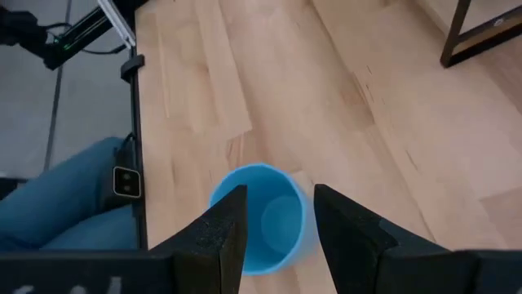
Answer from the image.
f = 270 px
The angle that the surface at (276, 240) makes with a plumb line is 79 deg.
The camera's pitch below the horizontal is 58 deg.
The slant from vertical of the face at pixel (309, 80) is 90 deg.
